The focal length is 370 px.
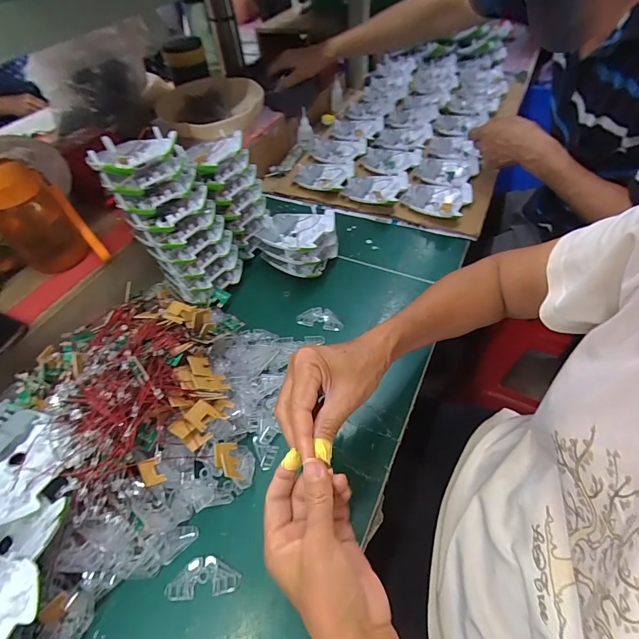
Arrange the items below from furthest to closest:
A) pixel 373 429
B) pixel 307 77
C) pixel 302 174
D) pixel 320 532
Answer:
pixel 307 77 > pixel 302 174 > pixel 373 429 > pixel 320 532

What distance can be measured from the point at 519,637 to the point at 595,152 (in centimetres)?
63.2

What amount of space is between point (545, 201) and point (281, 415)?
0.74 m

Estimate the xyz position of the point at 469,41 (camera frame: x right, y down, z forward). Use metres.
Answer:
(0.426, -0.790, 1.052)

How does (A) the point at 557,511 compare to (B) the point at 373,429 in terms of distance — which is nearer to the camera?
(A) the point at 557,511

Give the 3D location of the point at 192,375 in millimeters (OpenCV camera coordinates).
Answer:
(-137, 60, 400)

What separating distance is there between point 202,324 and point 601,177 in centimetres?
61.4

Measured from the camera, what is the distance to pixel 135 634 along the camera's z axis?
0.32m

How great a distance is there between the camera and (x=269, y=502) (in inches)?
11.29

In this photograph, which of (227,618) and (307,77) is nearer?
(227,618)

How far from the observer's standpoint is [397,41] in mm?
740

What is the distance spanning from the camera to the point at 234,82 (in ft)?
2.48

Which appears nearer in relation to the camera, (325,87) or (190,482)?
(190,482)

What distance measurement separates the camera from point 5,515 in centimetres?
32.0

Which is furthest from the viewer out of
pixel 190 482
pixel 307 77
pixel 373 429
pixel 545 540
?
pixel 307 77

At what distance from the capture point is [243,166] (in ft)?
1.80

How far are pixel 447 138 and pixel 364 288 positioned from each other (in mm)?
447

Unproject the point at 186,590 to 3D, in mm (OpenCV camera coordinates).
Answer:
(-120, 244, 334)

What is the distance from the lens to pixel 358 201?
2.203ft

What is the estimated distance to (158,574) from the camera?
1.131 feet

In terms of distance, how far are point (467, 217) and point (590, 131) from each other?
20.6 cm

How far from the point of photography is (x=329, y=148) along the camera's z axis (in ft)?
2.58

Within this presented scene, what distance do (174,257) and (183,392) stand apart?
0.21m
